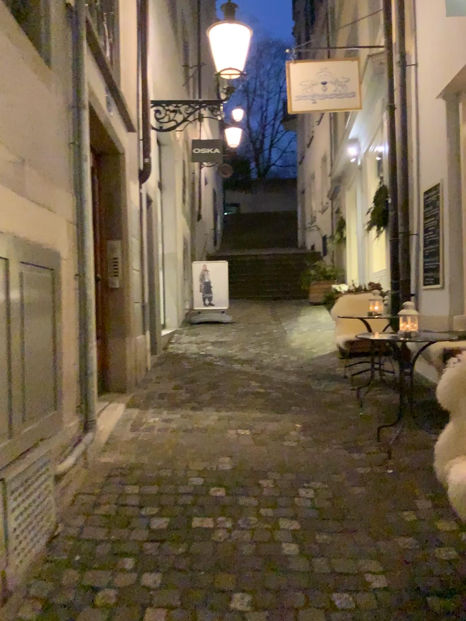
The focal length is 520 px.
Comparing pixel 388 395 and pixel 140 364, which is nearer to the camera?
pixel 388 395

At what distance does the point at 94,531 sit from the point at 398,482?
5.29 ft

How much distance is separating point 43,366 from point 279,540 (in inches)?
50.5

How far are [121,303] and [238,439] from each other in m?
1.73

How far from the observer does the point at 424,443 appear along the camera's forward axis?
3320 mm

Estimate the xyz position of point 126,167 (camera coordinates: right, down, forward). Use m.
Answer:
(-0.92, -1.19, 4.50)

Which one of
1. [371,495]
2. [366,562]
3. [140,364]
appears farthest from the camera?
[140,364]

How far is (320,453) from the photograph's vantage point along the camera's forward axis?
323 centimetres

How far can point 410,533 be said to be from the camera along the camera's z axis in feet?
7.63

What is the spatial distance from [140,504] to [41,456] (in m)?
0.63

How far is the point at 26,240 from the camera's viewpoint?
2.06m

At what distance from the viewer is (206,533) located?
2291 mm

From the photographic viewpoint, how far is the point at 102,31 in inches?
154

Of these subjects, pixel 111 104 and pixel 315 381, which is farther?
pixel 315 381

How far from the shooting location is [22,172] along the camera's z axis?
205 centimetres

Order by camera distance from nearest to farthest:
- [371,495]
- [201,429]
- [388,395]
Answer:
[371,495] → [201,429] → [388,395]

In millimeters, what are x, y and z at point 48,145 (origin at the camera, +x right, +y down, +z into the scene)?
(-849, -732, 2387)

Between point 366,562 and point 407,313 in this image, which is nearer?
point 366,562

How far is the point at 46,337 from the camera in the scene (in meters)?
2.30

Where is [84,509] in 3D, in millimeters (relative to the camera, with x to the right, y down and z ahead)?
(-699, 978, 2451)

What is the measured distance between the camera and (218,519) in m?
2.41

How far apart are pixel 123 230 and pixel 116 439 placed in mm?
1903

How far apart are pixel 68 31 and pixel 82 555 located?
2600 millimetres
